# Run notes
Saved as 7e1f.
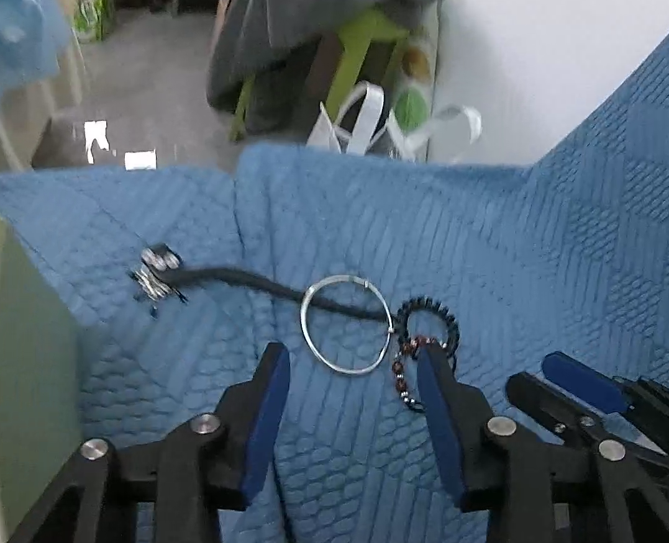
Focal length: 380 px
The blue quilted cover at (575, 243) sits 36.1 cm from the camera.
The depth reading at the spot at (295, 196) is 29.3 cm.
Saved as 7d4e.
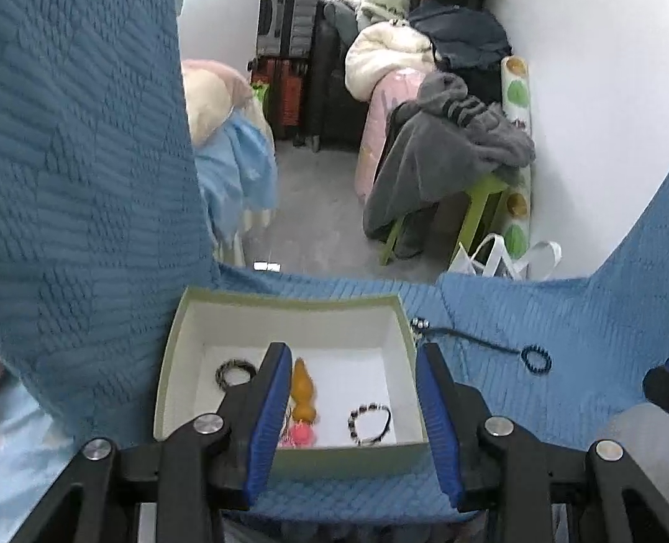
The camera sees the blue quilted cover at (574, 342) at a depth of 54.8 cm.
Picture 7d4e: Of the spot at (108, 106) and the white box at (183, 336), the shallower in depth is the spot at (108, 106).
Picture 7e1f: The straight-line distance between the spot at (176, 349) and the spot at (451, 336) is 19.1 cm.
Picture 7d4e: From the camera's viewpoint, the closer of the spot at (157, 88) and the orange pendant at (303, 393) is the spot at (157, 88).
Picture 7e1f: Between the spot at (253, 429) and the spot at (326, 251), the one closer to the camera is the spot at (253, 429).
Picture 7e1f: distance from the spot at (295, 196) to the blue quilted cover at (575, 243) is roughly 30.6 cm
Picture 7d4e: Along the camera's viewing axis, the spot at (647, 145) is 57.5 cm out.
